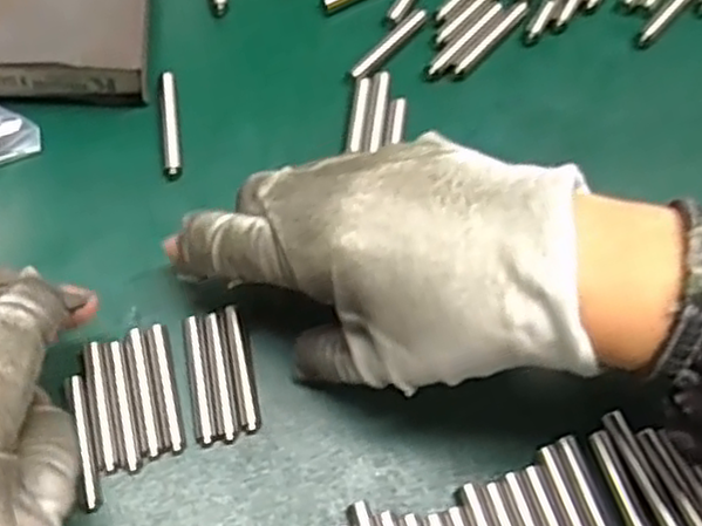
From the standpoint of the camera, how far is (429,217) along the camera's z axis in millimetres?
247

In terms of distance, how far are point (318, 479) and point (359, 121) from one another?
0.153 metres

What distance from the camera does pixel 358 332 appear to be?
0.845 feet

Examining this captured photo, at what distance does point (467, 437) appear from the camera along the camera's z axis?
0.304m

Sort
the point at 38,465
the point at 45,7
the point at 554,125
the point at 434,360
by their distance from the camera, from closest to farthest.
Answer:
the point at 38,465 → the point at 434,360 → the point at 45,7 → the point at 554,125

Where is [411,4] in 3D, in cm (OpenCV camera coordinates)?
(2.5, -11.5, 38.8)

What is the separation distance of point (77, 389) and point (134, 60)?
135 millimetres

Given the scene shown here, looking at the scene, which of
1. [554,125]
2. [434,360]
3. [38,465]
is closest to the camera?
[38,465]

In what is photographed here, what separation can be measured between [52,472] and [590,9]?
1.030 feet

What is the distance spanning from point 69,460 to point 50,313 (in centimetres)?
4.6

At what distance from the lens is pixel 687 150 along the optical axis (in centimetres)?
38.0

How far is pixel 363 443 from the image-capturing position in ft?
0.979

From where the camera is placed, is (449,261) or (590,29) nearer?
(449,261)

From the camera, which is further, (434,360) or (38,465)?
(434,360)

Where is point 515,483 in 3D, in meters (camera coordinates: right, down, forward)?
(0.057, 0.078, 0.293)

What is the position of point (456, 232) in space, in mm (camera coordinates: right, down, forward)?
(29, -8, 243)

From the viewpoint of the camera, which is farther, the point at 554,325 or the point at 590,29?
the point at 590,29

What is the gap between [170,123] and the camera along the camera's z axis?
34.4 centimetres

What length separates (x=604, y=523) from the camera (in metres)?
0.291

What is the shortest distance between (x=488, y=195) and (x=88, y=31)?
0.183 m

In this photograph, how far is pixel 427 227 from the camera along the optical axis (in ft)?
0.803

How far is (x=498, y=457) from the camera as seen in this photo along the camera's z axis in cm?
30.0

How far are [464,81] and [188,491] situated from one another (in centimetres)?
21.6
